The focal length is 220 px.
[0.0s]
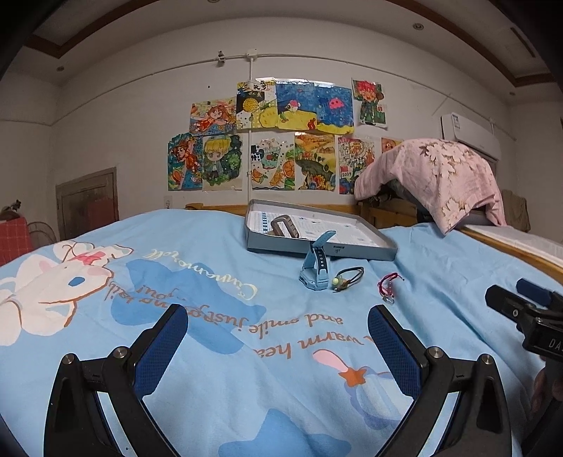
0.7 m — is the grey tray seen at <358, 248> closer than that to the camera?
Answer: Yep.
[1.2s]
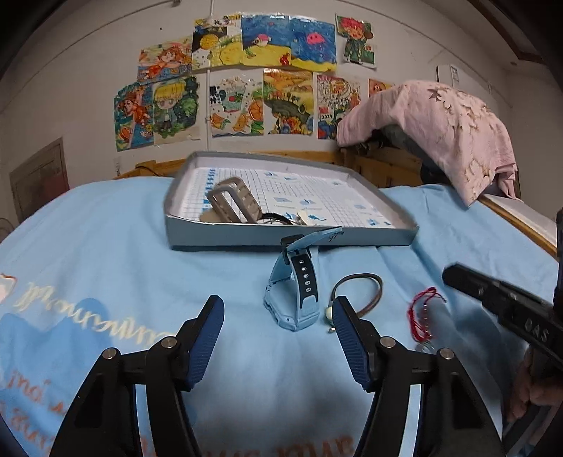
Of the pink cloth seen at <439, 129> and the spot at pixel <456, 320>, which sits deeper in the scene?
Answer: That's the pink cloth seen at <439, 129>.
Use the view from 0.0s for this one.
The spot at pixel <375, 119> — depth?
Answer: That's 1.157 m.
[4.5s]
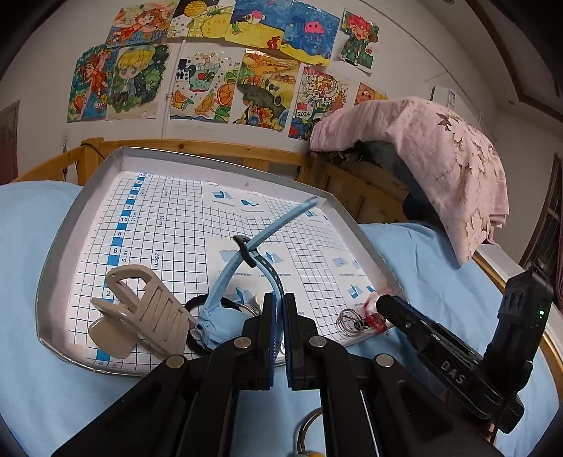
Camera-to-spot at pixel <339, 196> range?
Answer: Roughly 0.850 m from the viewpoint.
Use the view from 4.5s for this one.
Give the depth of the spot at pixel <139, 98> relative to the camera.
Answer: 0.596 m from the camera.
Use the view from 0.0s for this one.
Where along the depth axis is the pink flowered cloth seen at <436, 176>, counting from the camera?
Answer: 0.553 m.
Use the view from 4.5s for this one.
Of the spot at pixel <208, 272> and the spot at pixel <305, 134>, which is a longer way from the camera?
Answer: The spot at pixel <305, 134> is farther.
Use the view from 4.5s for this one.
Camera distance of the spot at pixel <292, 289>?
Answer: The depth is 0.204 m.
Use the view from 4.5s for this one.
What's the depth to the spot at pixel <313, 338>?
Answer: I'd estimate 0.079 m.
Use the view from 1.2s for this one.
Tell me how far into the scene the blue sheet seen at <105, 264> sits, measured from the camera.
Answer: The camera is 0.166 m from the blue sheet seen at <105, 264>.
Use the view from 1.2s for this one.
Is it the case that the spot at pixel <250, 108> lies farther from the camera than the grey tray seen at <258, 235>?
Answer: Yep.
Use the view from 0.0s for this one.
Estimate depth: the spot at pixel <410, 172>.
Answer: 0.664 m from the camera.
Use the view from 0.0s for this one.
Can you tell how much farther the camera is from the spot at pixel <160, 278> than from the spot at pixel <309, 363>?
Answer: Depth difference is 0.081 m.
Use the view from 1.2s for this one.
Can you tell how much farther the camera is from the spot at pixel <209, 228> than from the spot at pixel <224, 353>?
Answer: Around 0.058 m, I think.
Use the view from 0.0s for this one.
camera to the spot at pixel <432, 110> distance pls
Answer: Somewhere near 1.122 m.
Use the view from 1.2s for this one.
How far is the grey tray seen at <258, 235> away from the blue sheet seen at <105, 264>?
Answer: Around 0.164 m, point to point.
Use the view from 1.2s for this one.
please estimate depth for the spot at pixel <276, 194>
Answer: It's 0.335 m away.
